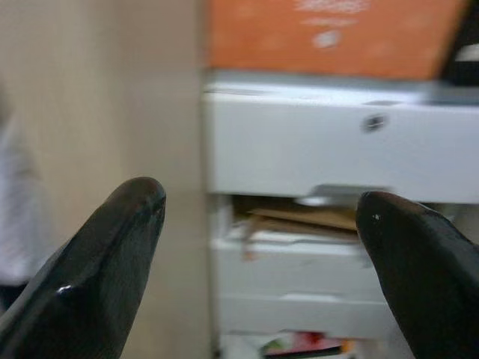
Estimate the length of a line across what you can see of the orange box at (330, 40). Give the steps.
Physical size ≈ 26.3 cm
Opposite edges: (211, 40), (452, 40)
Size in the image = 452 - 211 = 241 px
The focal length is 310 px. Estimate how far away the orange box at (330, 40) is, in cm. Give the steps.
Distance = focal length · physical size / size in the image = 310 · 26.3 / 241 = 33.8 cm
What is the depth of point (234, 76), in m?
0.375
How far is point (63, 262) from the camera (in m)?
0.059
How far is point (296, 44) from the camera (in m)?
0.348
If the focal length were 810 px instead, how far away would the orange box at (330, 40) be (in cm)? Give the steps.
Distance = focal length · physical size / size in the image = 810 · 26.3 / 241 = 88.4 cm
